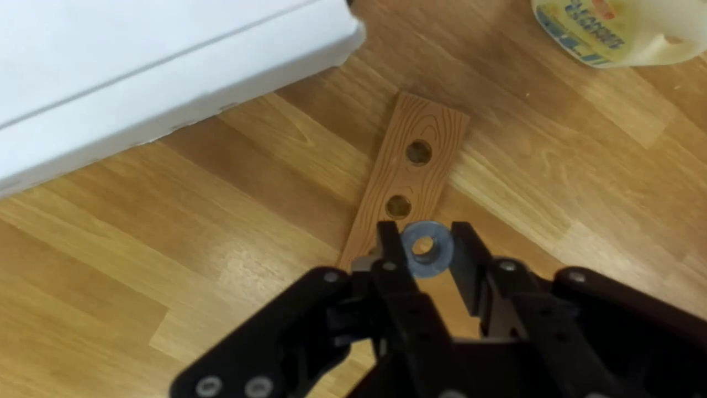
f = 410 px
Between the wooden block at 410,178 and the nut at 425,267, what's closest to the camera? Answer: The nut.
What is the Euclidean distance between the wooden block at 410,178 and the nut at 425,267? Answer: About 62 mm.
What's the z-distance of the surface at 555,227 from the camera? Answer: About 239 mm.
